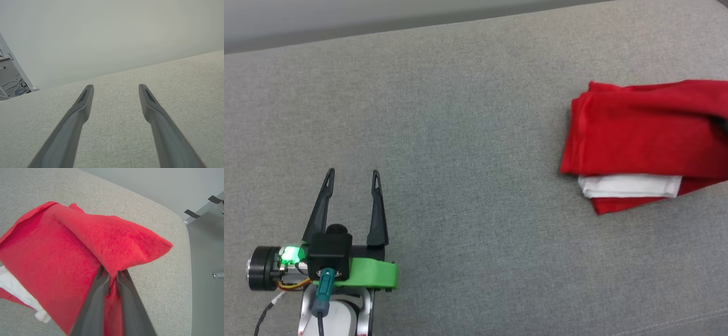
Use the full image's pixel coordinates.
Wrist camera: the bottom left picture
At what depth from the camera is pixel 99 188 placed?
31.7 centimetres

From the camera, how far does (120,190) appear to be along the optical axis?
1.139 feet

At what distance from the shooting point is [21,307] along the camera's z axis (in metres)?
0.173

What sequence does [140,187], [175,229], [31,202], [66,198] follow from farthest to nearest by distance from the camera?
[140,187] → [175,229] → [66,198] → [31,202]

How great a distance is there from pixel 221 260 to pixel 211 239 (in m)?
0.196

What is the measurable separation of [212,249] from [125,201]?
100.0 cm

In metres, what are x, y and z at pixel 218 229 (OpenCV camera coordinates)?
(1.031, -0.219, 1.109)

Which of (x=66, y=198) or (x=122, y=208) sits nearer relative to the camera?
(x=66, y=198)

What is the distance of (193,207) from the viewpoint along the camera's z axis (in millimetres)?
492

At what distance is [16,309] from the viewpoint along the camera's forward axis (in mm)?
171

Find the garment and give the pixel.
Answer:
(57, 261)

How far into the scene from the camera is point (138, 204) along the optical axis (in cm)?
34.0

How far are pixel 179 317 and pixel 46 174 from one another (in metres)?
0.462

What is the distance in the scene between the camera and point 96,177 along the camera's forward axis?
0.339m

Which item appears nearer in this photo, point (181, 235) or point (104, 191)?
point (104, 191)

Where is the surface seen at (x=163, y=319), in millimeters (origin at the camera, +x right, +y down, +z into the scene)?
(105, 139, 236)

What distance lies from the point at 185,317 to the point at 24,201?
427mm

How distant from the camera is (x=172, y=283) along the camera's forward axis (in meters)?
0.274
